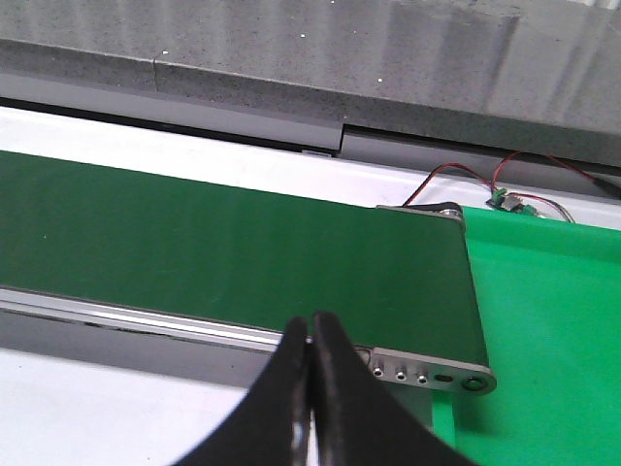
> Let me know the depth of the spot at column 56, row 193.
38.3 cm.
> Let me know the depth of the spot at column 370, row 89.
51.1 cm.
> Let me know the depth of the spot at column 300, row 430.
7.0 cm.
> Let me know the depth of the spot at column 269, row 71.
52.1 cm.
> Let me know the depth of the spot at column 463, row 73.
56.7 cm.
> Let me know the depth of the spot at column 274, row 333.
30.9 cm.
